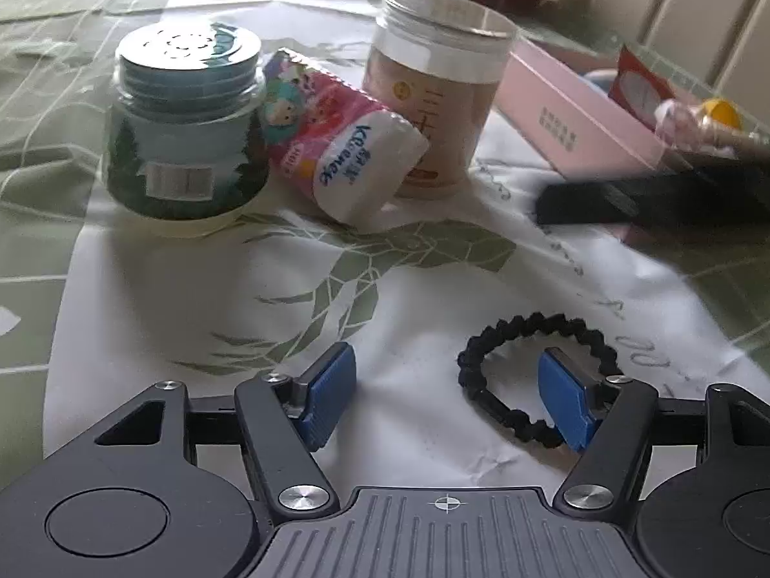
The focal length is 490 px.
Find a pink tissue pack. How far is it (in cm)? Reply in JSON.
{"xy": [341, 150], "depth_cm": 21.5}
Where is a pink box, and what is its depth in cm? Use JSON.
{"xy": [580, 121], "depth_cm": 31.8}
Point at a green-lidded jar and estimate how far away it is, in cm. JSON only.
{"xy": [185, 131], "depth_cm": 16.7}
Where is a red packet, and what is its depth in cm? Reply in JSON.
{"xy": [641, 89], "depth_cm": 33.6}
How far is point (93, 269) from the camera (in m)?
0.153
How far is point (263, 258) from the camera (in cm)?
19.0
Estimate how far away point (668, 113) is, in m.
0.300
